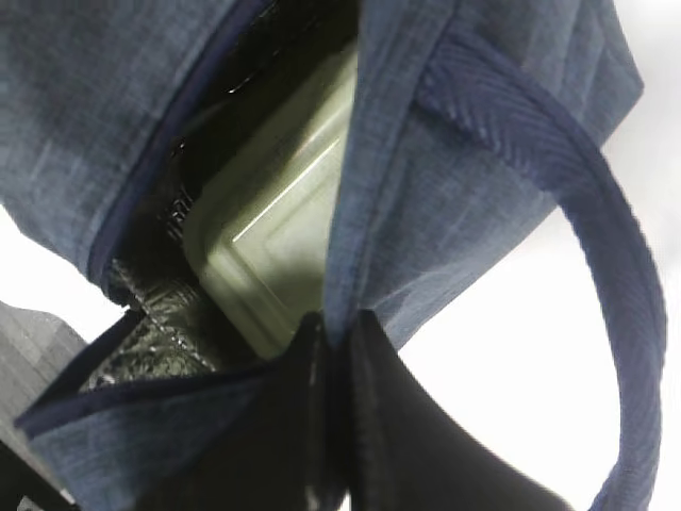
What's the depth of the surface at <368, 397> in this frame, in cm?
It's 8.2 centimetres away.
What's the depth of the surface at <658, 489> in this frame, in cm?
It's 25.7 centimetres away.
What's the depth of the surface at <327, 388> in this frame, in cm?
It's 9.2 centimetres away.
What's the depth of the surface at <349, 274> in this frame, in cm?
It's 10.9 centimetres away.
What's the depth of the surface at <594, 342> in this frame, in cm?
It's 26.7 centimetres away.
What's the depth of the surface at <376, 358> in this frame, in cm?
It's 9.4 centimetres away.
